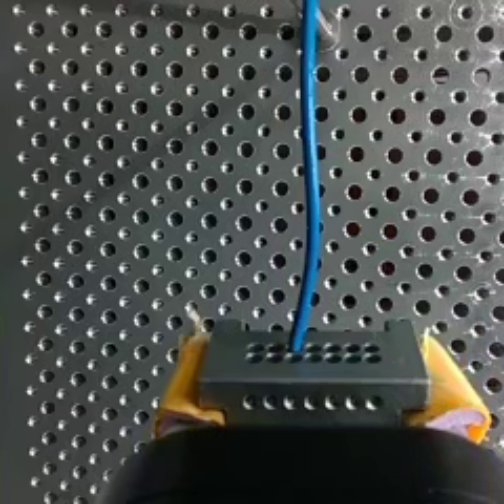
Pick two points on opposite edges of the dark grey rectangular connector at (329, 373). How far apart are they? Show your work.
Actual size ≈ 4.0 cm
Endpoints: (202, 373), (427, 373)
Size in the image = 427 − 202 = 225 px
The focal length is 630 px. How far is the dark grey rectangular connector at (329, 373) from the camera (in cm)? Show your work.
Depth = focal length × actual size / size in the image = 630 × 4.0 / 225 = 11.2 cm
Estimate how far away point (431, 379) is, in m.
0.119
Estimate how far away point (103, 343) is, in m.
0.375
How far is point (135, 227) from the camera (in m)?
0.360
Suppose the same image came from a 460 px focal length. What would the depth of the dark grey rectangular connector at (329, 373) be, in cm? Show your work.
Depth = focal length × actual size / size in the image = 460 × 4.0 / 225 = 8.2 cm
